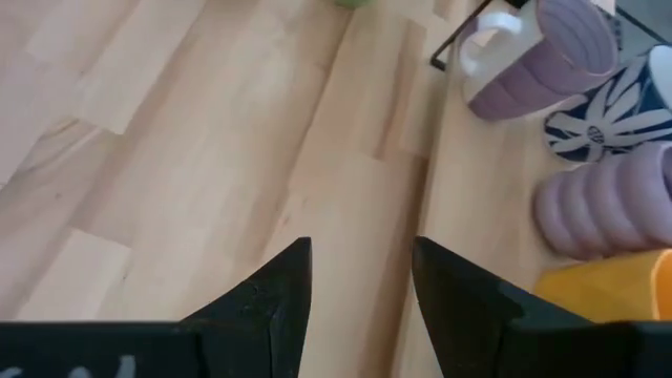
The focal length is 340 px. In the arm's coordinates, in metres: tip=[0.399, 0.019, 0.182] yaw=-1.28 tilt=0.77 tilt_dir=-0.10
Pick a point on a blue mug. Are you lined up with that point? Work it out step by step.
Blue mug: pixel (620, 117)
Spot straight below the gripper: (266, 285)
Gap right in the picture ≈ 0.278 m
Gap up in the picture ≈ 0.141 m
Picture right, in the arm's axes = (cos(yaw), sin(yaw)) = (cos(-1.28), sin(-1.28)) = (0.287, -0.958)
Picture up, in the arm's axes = (-sin(yaw), cos(yaw)) = (0.958, 0.287)
Move = gap right × picture right + gap up × picture up = 0.278 × (0.287, -0.958) + 0.141 × (0.958, 0.287) = (0.215, -0.226) m
Target = tip + move = (0.399, 0.019) + (0.215, -0.226) = (0.614, -0.207) m
Distance to move = √(0.215² + (-0.226)²) = 0.312 m
Lined up (within 0.02 m)? 0.312 ≥ 0.02, so no
